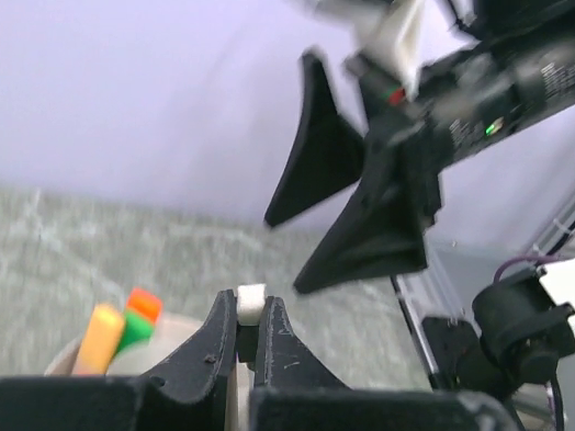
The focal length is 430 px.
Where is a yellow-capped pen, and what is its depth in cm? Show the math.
Location: (105, 328)
Endpoints: (84, 337), (116, 348)
Apparent span = sqrt((116 - 84)^2 + (348 - 337)^2) = 34 px
Real span ≈ 2.2 cm
Depth = focal length * real span / apparent span = 430 * 2.2 / 34 = 27.8 cm
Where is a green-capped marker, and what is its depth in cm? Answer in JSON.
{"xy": [137, 328], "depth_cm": 29.4}
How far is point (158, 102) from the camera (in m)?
0.536
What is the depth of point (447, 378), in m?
0.481
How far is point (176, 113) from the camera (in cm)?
54.7
